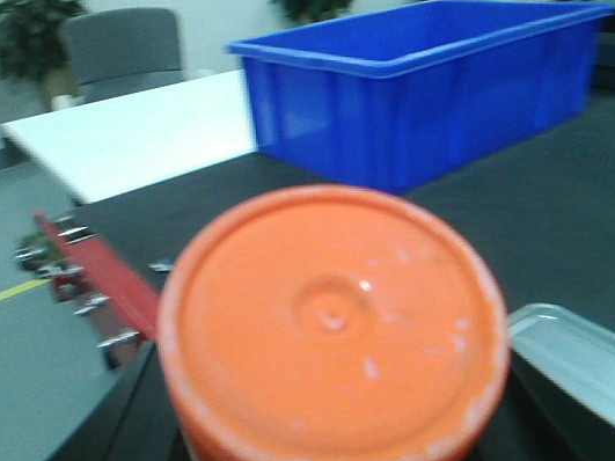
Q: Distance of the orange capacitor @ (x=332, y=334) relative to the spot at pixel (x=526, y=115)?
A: 34.0 in
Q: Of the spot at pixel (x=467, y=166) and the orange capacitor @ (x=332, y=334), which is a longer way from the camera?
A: the spot at pixel (x=467, y=166)
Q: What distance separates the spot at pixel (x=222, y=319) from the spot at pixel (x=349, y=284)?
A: 0.8 in
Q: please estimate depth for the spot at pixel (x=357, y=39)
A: 41.3 in
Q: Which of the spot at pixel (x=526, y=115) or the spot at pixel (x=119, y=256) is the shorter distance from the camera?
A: the spot at pixel (x=119, y=256)
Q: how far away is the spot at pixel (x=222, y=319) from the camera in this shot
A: 3.3 in
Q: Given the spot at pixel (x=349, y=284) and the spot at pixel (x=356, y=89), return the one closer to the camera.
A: the spot at pixel (x=349, y=284)
